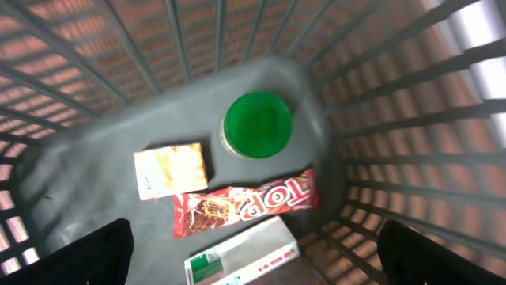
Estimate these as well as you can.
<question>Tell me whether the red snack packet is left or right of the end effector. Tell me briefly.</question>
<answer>Going by the photo, left.</answer>
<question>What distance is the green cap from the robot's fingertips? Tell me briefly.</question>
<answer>6.3 inches in a straight line.</answer>
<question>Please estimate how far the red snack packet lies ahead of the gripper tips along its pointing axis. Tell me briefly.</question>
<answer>Estimated 6.8 inches.</answer>
